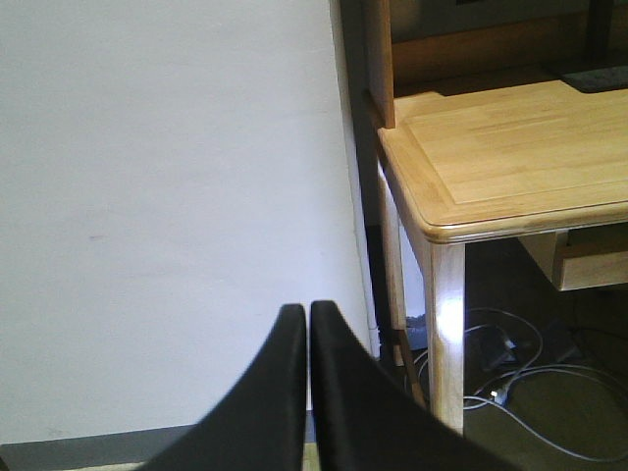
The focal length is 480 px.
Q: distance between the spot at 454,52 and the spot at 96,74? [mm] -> 622 mm
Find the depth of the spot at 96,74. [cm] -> 70.8 cm
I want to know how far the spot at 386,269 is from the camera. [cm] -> 116.4 cm
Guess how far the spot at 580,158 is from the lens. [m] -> 0.578 m
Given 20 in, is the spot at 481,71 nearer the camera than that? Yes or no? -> no
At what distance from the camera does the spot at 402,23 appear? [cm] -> 91.7 cm
